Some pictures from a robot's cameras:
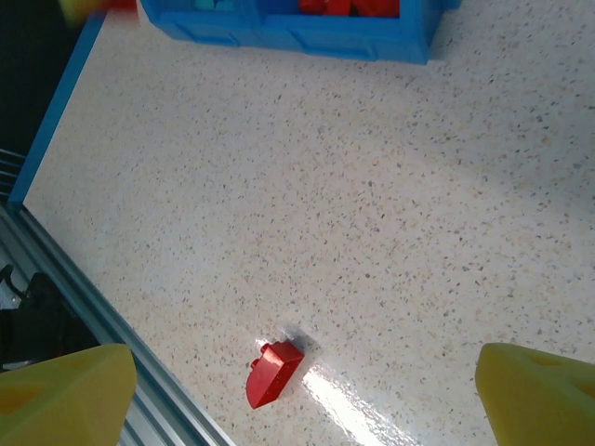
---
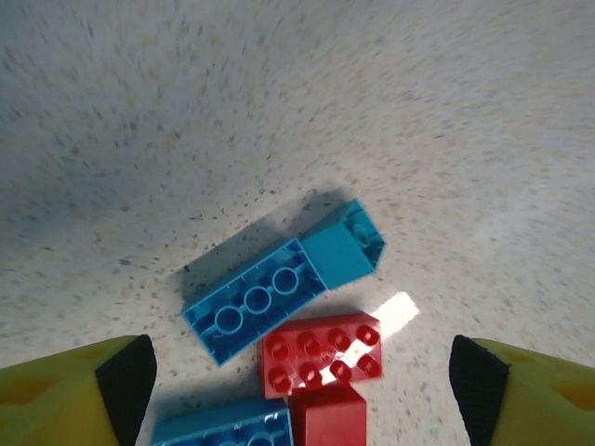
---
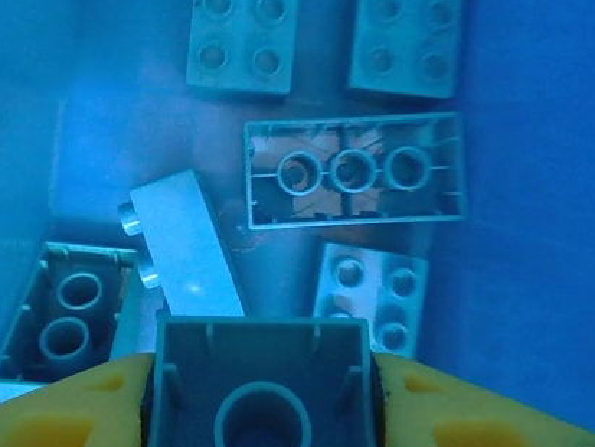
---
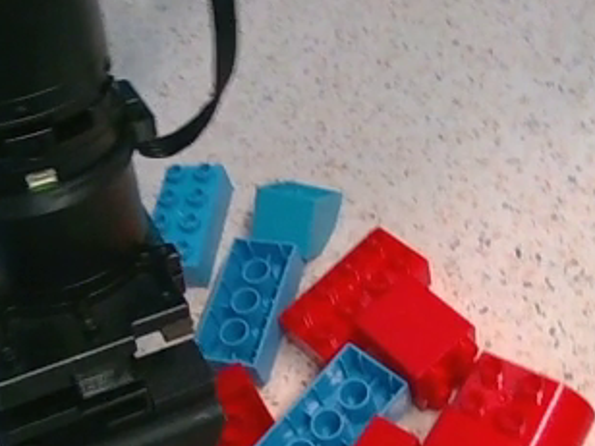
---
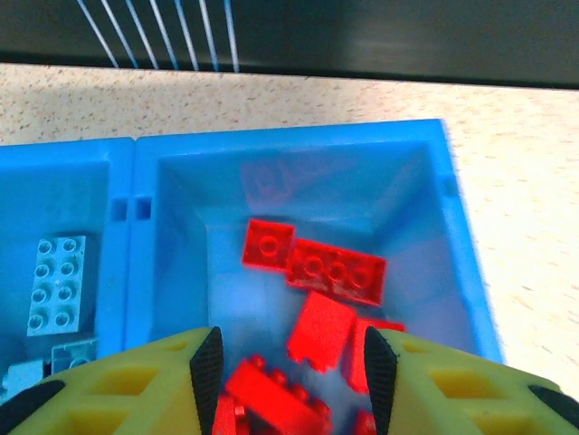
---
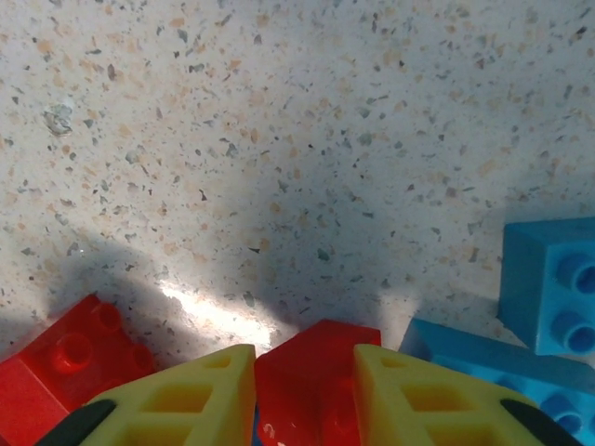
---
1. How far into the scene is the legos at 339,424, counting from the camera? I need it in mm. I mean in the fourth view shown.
293
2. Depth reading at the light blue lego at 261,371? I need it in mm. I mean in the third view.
84
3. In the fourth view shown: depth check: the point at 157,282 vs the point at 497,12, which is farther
point at 497,12
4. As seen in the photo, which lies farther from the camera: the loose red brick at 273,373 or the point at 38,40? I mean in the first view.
point at 38,40
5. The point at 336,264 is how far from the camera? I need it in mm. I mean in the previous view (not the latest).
239
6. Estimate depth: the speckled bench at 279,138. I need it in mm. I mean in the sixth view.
99
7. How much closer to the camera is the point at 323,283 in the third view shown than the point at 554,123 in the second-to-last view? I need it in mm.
140
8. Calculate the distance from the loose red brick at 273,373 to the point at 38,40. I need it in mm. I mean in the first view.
642
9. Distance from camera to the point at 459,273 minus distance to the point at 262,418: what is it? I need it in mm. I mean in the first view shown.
-55
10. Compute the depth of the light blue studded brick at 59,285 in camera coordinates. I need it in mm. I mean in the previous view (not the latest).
232
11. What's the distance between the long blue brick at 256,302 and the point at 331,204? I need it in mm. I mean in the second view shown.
69
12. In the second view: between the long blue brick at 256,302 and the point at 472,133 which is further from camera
point at 472,133
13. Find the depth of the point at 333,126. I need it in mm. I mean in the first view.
324
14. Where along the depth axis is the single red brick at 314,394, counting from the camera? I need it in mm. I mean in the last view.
86
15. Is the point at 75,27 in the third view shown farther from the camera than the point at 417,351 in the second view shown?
No
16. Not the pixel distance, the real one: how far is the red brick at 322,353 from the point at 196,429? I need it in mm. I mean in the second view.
68
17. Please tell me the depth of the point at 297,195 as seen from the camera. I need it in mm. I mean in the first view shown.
330
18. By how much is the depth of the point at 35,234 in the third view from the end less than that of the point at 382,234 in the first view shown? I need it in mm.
93
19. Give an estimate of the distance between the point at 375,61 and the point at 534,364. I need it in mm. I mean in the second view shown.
190
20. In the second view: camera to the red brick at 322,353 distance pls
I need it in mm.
182
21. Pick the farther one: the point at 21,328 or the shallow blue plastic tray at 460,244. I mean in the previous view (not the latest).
point at 21,328
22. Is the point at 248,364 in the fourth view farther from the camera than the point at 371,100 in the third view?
Yes
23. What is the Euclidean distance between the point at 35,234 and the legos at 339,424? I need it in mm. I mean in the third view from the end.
152
